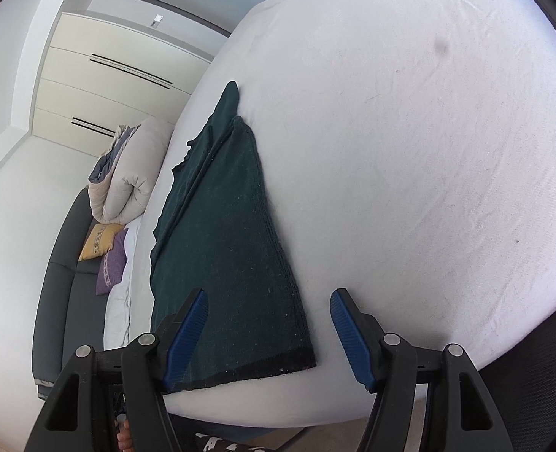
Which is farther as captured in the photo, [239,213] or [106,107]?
[106,107]

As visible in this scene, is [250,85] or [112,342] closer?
[250,85]

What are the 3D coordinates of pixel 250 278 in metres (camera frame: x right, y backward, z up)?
(-0.024, -0.199, -0.045)

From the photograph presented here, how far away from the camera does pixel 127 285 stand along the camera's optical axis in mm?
1213

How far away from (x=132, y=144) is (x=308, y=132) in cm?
162.7

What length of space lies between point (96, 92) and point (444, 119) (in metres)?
3.23

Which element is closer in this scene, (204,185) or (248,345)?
(248,345)

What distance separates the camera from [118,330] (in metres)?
1.02

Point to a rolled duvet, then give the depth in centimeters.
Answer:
(131, 173), 124.2 centimeters

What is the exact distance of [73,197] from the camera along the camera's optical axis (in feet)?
6.52

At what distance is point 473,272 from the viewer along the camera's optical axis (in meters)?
0.07

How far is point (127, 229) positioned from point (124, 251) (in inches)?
7.53

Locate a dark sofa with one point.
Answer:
(66,284)

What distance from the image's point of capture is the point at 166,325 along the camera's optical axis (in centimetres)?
8.1

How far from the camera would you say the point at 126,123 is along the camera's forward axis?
232.7 cm

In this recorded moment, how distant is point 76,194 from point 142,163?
65.72 inches

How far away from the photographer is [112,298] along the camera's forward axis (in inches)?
47.73

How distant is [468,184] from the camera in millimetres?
82

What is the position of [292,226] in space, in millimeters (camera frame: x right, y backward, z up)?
(11, -183, 0)
